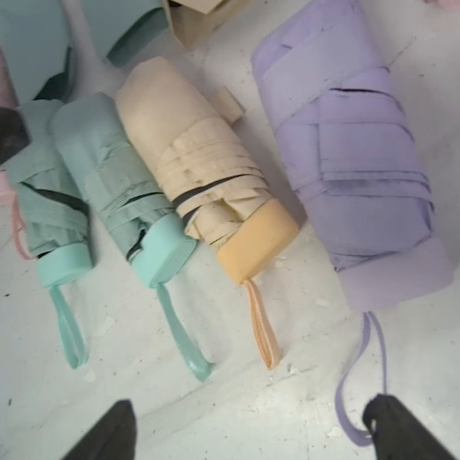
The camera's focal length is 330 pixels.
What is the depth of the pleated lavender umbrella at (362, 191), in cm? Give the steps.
Actual span ≈ 15.4 cm
Edges: (298, 12), (401, 300)
Span in the image = sqrt((401 - 298)^2 + (300 - 12)^2) = 306 px
Depth = focal length * actual span / span in the image = 330 * 15.4 / 306 = 16.6 cm
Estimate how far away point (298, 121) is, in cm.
18.4
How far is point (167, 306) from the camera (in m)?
0.235
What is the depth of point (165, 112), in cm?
21.4
